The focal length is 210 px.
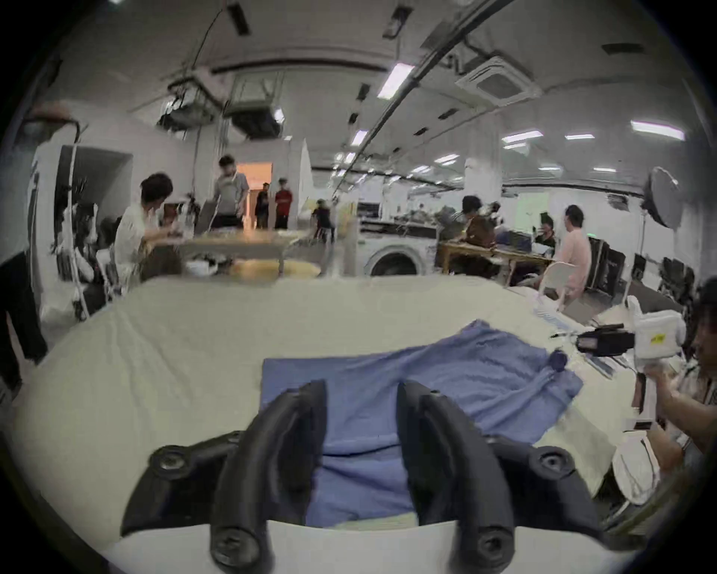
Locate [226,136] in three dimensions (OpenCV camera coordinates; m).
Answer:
(-3.753, -4.269, 4.250)

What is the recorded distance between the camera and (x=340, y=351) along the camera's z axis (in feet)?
1.50

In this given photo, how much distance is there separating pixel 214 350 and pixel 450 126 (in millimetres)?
9233

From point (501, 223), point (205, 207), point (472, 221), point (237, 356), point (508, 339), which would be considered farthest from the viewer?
point (501, 223)

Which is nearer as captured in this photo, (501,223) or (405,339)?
(405,339)

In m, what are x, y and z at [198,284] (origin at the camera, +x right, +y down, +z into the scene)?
(-0.708, -0.016, 0.767)

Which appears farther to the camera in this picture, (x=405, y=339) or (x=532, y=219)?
(x=532, y=219)

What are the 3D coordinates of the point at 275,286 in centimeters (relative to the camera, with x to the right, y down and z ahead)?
(-34.7, -0.6, 84.4)

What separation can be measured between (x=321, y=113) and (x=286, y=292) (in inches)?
323.28

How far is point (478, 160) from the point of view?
5183 millimetres

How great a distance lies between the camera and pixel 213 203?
122.5 cm

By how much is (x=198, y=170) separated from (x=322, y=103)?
15.549ft

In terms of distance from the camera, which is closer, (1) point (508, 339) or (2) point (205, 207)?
(1) point (508, 339)

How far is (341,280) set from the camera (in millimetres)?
995

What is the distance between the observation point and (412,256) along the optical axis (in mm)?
1438

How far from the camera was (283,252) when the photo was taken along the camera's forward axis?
3.754ft

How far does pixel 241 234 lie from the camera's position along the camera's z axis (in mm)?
1159

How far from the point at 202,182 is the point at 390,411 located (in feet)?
20.79

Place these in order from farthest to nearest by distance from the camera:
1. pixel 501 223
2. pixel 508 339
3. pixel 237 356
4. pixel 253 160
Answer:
pixel 253 160, pixel 501 223, pixel 508 339, pixel 237 356

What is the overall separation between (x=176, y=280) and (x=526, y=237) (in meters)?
3.02

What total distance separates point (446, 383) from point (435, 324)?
0.879ft

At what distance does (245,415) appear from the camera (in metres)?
0.26

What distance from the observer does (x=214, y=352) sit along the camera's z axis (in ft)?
1.25
